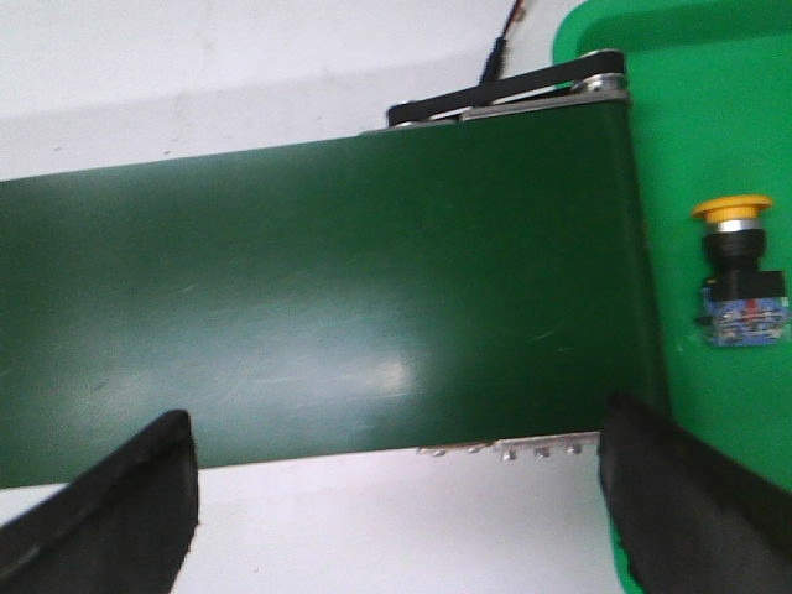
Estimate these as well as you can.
How far past the fingertips, in the pointing direction, is the bright green tray near (708, 62)? Reply in plain English.
Answer:
Something like 28.2 centimeters.
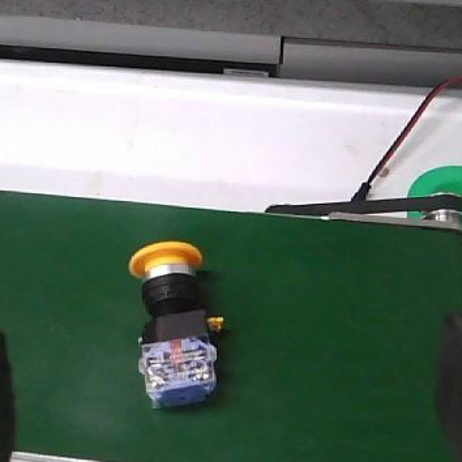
How far past the fingertips, in the pointing direction, is the green tray near (334, 307)? Reply in plain English.
Answer:
Something like 20.0 centimeters.
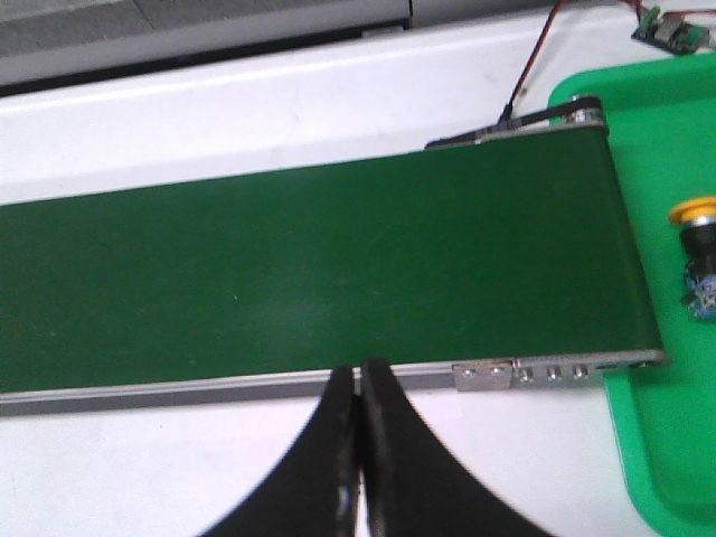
How far past the fingertips, in the pointing direction, is the bright green tray near (660, 103)? Reply in plain English.
Answer:
Something like 33.7 centimeters.
